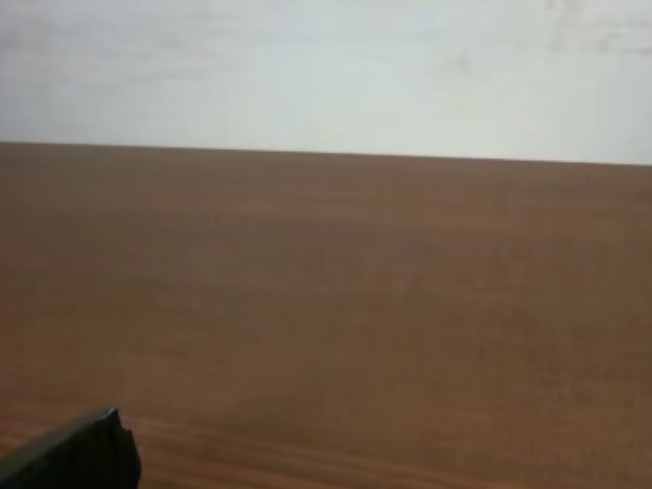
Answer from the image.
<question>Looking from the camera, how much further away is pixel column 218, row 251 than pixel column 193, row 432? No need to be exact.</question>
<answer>~0.16 meters</answer>
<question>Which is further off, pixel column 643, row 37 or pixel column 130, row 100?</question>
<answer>Pixel column 130, row 100</answer>
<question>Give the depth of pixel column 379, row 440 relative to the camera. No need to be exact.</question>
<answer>~0.31 meters</answer>
